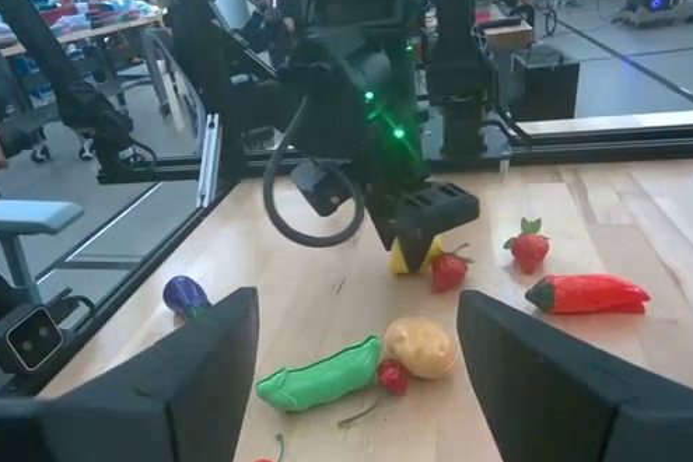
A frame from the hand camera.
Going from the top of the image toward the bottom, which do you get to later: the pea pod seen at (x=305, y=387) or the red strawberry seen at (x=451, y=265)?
The pea pod
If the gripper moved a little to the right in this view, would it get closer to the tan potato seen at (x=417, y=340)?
Yes
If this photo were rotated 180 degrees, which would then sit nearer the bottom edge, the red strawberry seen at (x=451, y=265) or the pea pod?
The red strawberry
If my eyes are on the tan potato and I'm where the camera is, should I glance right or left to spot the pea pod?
Left
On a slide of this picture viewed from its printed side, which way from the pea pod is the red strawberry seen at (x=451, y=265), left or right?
Right
